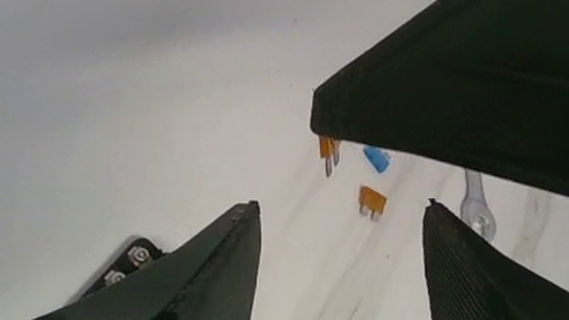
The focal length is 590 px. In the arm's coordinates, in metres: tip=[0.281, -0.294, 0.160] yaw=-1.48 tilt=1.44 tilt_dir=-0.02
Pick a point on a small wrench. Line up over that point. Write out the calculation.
Small wrench: pixel (475, 209)
Where the gripper would land: (104, 317)
Gap right in the picture ~ 0.253 m
Gap up in the picture ~ 0.117 m
Picture right, in the arm's axes = (cos(yaw), sin(yaw)) = (cos(-1.48), sin(-1.48)) = (0.091, -0.996)
Picture up, in the arm's axes = (-sin(yaw), cos(yaw)) = (0.996, 0.091)
Move = gap right * picture right + gap up * picture up = 0.253 * (0.091, -0.996) + 0.117 * (0.996, 0.091) = (0.140, -0.241) m
New position = tip + move = (0.281, -0.294) + (0.140, -0.241) = (0.421, -0.535) m
Length of the move = sqrt(0.140**2 + (-0.241)**2) = 0.279 m
Lined up already (within 0.02 m)? 0.279 >= 0.02, so no
